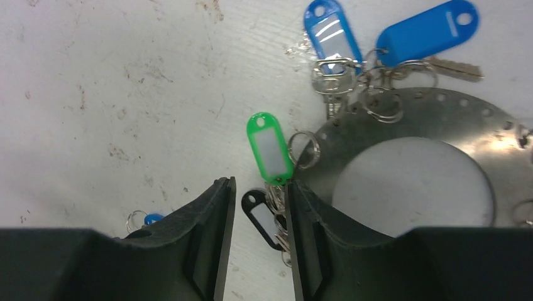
**Question:** Suppose the image is a map with north at the top. Is the green tag at x=263, y=128 north of the silver key at x=463, y=71? Format: JSON
**Answer:** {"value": "no"}

**Question:** From the camera's perspective, is 'to the left of the green tag at x=263, y=128' a wrong description of where the silver key at x=463, y=71 is? Format: JSON
**Answer:** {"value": "yes"}

**Question:** If the blue-tagged key at x=441, y=27 were dragged vertically to the bottom of the photo, would the bottom-left quarter contain it? Format: JSON
**Answer:** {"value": "no"}

**Question:** From the camera's angle, does the green tag at x=263, y=128 head right if it's pushed at the silver key at x=463, y=71? Format: JSON
**Answer:** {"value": "yes"}

**Question:** Reading the picture upward from its lower edge, which comes last, the green tag at x=263, y=128 or the blue-tagged key at x=441, y=27? Format: JSON
**Answer:** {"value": "the blue-tagged key"}

